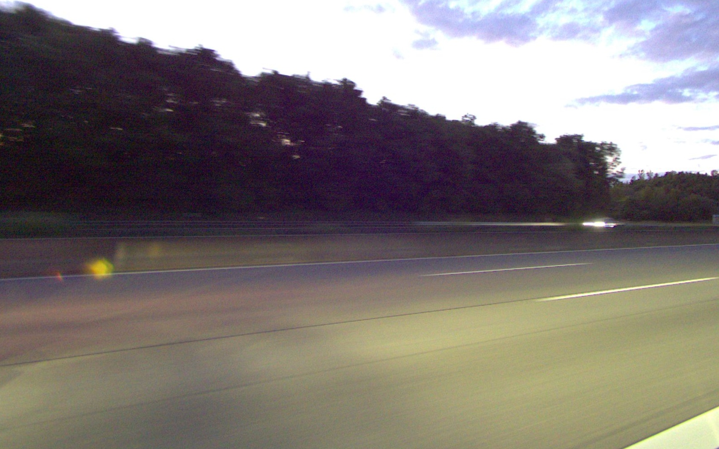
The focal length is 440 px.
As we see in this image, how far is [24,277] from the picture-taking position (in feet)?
33.9

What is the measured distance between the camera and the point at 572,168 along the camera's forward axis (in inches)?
2361

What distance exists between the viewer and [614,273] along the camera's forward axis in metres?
11.6

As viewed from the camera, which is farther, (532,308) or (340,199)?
(340,199)

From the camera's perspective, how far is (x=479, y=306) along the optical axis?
24.0ft

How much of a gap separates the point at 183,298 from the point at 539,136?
59.4 m

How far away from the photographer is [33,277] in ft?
34.1

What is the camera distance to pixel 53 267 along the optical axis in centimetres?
1095

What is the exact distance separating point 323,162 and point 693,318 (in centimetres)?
3463

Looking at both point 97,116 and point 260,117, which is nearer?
point 97,116

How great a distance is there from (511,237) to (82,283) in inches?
595

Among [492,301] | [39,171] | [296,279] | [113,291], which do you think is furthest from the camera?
[39,171]

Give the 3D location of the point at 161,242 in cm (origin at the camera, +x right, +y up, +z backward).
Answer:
(-528, -47, -1216)

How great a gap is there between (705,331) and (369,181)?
38134 mm

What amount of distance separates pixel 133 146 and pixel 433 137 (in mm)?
27972

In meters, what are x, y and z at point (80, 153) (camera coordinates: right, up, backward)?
(-19.04, 4.67, -31.20)

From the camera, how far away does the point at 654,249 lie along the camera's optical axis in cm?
2034

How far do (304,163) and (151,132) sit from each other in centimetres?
1290

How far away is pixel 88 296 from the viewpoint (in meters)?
7.97

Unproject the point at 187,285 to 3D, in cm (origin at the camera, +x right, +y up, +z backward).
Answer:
(-350, -119, -922)

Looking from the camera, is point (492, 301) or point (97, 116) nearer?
point (492, 301)

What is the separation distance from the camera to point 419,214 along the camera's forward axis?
4693cm

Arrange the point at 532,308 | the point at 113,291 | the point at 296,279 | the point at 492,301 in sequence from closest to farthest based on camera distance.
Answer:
the point at 532,308 < the point at 492,301 < the point at 113,291 < the point at 296,279
